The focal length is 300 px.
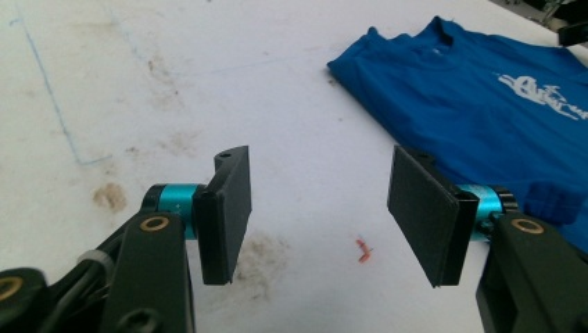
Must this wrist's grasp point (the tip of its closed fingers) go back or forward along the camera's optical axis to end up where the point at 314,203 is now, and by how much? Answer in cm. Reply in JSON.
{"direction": "forward", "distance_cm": 4.0}

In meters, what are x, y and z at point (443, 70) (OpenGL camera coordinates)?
(0.141, 0.091, -0.284)

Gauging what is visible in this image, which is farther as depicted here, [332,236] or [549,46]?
[549,46]

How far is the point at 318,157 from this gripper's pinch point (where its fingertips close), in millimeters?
63

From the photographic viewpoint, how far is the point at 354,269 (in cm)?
13.3

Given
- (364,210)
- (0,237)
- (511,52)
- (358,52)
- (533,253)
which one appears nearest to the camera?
(533,253)

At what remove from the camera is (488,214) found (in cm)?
7.6

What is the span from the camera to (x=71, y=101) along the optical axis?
0.162 metres

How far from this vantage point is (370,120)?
211mm

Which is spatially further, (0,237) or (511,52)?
(511,52)

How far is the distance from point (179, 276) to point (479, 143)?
22.7 cm

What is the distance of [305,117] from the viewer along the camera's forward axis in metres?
0.197

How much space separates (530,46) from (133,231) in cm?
49.6

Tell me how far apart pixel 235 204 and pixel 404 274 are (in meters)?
0.092

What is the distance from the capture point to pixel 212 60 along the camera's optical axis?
0.715 feet

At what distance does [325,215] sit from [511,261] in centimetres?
9.2

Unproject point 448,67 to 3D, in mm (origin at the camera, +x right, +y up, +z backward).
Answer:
(150, 96, -290)

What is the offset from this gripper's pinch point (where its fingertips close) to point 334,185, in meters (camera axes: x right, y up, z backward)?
(0.012, -0.008, -0.051)

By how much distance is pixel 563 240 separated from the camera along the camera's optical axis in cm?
6.4

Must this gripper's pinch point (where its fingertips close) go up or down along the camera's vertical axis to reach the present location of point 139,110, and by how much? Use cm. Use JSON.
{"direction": "up", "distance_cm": 3.4}

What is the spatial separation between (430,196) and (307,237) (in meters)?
0.068

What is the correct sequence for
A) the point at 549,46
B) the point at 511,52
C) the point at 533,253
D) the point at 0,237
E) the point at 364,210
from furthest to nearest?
the point at 549,46 → the point at 511,52 → the point at 364,210 → the point at 0,237 → the point at 533,253

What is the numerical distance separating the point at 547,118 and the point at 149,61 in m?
0.328

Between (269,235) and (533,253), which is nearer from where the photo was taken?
(533,253)

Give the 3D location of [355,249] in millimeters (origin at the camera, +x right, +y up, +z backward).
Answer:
(28, -38, -139)

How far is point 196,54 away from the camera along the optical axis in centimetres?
21.9

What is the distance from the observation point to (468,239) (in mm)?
73
